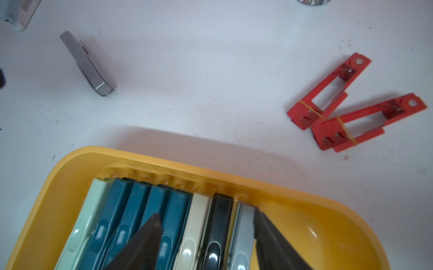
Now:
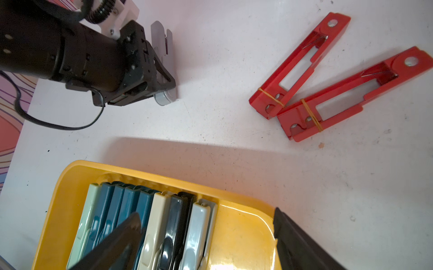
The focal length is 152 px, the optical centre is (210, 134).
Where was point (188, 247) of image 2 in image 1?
[239, 252]
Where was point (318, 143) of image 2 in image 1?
[343, 156]
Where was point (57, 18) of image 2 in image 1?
moved
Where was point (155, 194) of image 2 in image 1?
[196, 194]
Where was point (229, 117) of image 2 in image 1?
[264, 122]
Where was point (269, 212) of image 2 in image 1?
[344, 212]
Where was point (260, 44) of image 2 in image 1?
[292, 62]
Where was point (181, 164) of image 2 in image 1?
[212, 164]
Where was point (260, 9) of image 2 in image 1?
[292, 32]
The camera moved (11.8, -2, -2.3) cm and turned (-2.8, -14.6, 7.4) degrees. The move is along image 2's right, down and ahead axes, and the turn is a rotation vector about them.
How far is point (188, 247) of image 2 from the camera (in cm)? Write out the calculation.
Match in image 1: (239, 252)
Lens distortion: small, but non-square pixels can throw off triangulation
Estimated depth ≈ 18.9 cm
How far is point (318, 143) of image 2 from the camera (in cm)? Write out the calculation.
Match in image 1: (343, 156)
Lens distortion: small
Corrected for the turn = (343, 156) rotated by (2.8, 14.6, -7.4) degrees = (435, 128)
Disparity in x = 435 - 318 = 117 px
Pixels from centre = 435 - 210 = 225 px
Depth = (focal length · move right - pixels from centre · move ahead) / disparity = (152 · 11.8 - 225 · (-2.3)) / 117 = (1793.6 - (-517.5)) / 117 = 2311.1 / 117 = 19.8 cm
